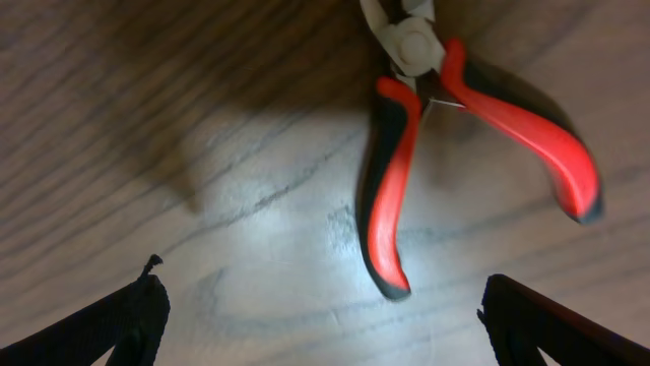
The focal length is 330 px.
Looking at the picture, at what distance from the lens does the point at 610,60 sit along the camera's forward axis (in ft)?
0.325

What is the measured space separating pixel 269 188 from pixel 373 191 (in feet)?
0.115

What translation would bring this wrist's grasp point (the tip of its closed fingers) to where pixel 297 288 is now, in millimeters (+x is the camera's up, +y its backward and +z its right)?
(-8, -38, -10)

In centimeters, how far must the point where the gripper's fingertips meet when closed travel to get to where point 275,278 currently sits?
4.0

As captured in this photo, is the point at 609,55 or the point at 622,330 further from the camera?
the point at 622,330

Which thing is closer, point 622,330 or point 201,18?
point 201,18

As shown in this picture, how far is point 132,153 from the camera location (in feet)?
0.349

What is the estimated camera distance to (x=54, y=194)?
0.367 feet

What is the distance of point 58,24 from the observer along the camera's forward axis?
0.295 feet

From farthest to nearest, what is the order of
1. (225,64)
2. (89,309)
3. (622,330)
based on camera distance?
(622,330) → (225,64) → (89,309)

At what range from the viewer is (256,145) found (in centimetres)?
10.7

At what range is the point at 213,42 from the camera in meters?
0.093

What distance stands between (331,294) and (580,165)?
98 mm

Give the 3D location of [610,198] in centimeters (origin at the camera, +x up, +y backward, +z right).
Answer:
(-0.6, -12.0, 10.7)

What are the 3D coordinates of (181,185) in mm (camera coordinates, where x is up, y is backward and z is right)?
(-1, -112, -48)

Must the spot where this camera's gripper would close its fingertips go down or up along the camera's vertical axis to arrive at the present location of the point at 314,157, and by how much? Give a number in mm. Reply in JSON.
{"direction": "up", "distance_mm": 43}

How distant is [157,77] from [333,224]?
0.074 meters

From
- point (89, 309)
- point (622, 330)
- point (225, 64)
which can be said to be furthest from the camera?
point (622, 330)

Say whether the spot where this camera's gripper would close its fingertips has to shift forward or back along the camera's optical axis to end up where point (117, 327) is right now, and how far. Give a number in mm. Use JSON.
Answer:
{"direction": "back", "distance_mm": 19}

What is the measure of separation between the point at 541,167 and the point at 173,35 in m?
0.126

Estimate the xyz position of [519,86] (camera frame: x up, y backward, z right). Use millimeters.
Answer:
(29, -102, 61)

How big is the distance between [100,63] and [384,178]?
90 mm

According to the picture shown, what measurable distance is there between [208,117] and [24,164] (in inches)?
2.51

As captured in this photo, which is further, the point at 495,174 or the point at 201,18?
the point at 495,174

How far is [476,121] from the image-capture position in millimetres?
106

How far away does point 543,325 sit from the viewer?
6.8cm

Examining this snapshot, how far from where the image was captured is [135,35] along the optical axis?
0.092 meters
